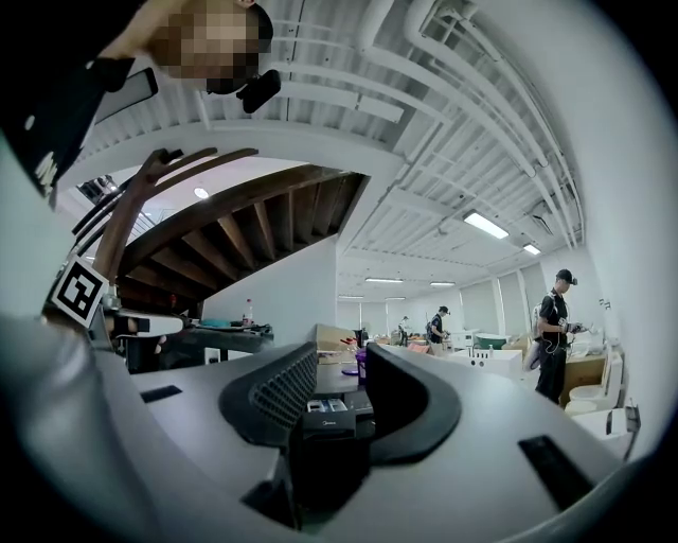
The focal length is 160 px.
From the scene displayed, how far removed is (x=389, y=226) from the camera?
251.7 cm

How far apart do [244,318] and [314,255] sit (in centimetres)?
146.7

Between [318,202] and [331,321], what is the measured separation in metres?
1.555

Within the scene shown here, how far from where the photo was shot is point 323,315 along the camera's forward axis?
7.061 feet

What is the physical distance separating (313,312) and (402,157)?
6.550 feet

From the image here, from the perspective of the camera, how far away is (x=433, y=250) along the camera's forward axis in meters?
3.367

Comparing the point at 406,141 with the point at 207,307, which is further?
the point at 207,307

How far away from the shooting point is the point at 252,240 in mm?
1542

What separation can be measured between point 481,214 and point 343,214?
1.764 meters

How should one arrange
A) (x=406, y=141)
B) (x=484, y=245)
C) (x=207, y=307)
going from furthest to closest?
1. (x=484, y=245)
2. (x=207, y=307)
3. (x=406, y=141)

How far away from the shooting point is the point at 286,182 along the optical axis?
3.453ft

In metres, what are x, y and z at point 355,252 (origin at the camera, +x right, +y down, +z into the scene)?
(0.325, -0.289, 3.274)

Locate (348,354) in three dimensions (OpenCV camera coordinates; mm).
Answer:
(81, 843, 1429)

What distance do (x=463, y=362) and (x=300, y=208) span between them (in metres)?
3.984

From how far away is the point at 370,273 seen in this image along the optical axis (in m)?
4.638

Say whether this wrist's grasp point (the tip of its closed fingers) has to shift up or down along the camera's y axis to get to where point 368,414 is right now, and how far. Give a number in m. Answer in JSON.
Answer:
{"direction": "down", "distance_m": 0.546}

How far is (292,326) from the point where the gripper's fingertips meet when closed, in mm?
2079

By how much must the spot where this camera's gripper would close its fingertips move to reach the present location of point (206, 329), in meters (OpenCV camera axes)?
(-0.773, 0.311, 0.638)

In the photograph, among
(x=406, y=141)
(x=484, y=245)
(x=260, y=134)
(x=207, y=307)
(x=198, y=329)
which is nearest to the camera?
(x=198, y=329)

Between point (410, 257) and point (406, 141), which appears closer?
point (406, 141)

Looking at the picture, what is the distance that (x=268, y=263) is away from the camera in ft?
6.764

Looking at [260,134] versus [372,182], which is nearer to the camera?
[260,134]

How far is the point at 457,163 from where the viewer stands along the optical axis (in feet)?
4.200

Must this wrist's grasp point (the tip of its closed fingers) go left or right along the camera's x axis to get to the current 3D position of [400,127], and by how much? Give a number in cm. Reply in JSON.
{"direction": "right", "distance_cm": 46.7}

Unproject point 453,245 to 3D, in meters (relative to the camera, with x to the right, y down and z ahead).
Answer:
(2.482, -0.466, 3.047)

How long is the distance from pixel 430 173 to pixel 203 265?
2.450m

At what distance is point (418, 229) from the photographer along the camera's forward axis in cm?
257.4
